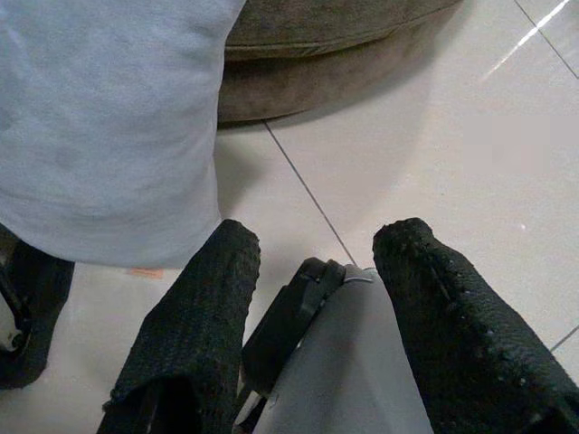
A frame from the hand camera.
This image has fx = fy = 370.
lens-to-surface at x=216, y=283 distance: 7 centimeters
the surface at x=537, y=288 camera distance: 59 centimeters
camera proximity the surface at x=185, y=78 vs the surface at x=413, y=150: The surface at x=185, y=78
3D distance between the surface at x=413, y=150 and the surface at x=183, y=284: 60 centimeters
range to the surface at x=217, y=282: 7 centimeters
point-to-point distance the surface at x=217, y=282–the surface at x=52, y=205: 21 centimeters
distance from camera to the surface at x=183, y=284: 7 centimeters
